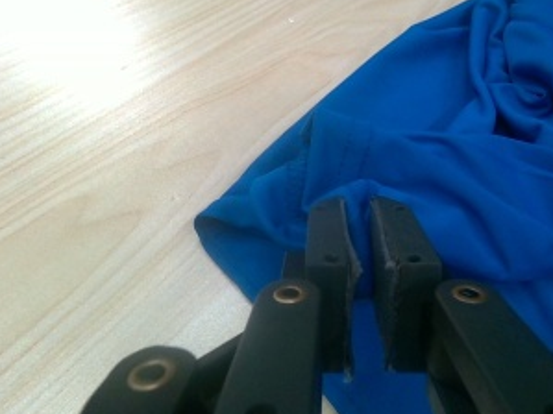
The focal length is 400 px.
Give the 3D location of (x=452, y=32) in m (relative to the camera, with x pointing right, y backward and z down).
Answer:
(0.094, -0.205, -0.094)

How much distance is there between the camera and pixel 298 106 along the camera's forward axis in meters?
0.199

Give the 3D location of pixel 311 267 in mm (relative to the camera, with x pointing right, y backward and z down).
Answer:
(7, -78, 12)

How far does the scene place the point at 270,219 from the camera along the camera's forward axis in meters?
0.138

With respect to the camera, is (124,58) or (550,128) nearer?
(550,128)

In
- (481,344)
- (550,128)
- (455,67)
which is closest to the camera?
(481,344)

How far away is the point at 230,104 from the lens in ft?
0.654

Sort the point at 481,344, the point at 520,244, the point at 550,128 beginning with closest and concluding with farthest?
the point at 481,344 → the point at 520,244 → the point at 550,128

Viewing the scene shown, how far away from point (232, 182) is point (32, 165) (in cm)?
8.4

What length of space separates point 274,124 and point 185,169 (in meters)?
0.047

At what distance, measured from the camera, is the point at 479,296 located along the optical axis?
0.220 feet

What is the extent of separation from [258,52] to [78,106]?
93 mm

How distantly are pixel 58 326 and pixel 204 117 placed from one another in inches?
4.14

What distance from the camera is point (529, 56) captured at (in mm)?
178

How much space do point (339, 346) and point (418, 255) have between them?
0.024 m

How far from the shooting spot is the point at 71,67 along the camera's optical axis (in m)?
0.211

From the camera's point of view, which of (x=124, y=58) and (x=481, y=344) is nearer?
(x=481, y=344)

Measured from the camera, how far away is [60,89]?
203 mm

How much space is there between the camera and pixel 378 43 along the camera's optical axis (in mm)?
225

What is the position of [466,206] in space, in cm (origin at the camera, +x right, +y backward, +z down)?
(7.1, -14.4, 0.0)

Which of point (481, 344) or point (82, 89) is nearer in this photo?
point (481, 344)

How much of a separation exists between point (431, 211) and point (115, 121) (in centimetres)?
14.6

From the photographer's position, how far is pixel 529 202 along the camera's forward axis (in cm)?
15.1
